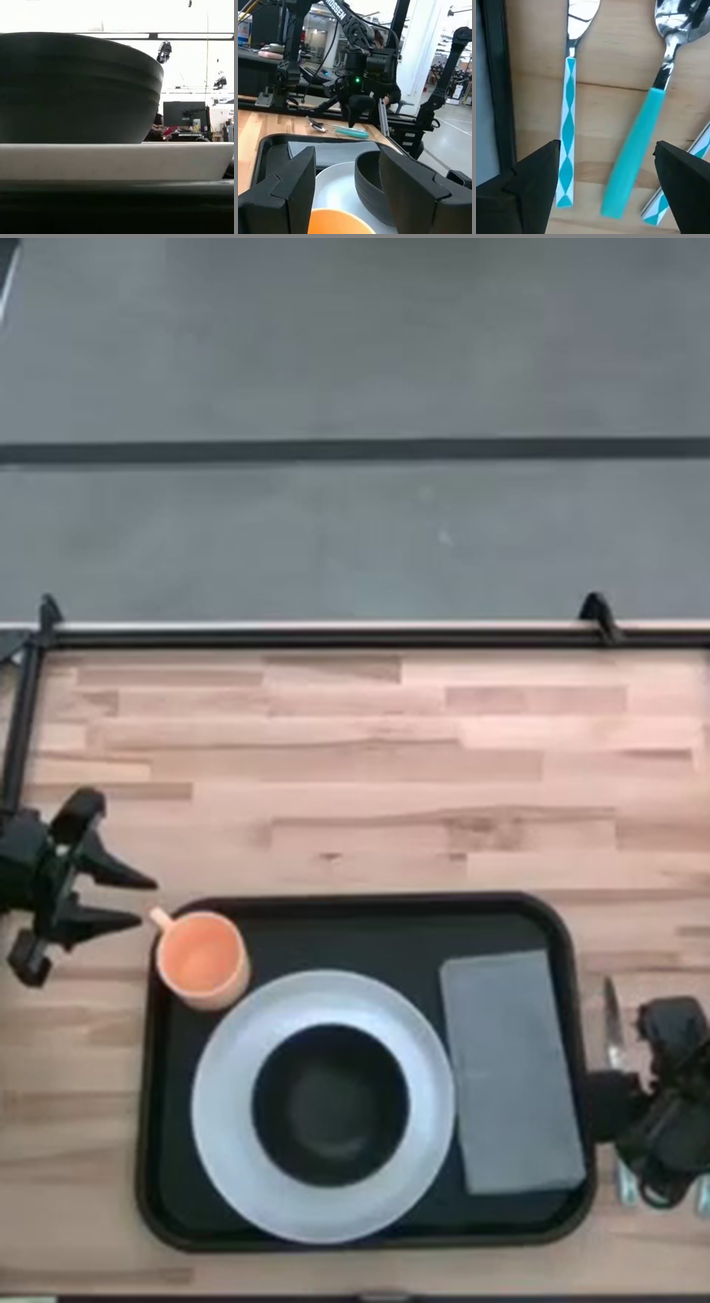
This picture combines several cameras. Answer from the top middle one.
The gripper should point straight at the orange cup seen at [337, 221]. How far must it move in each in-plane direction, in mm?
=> 2 to the left, 123 down
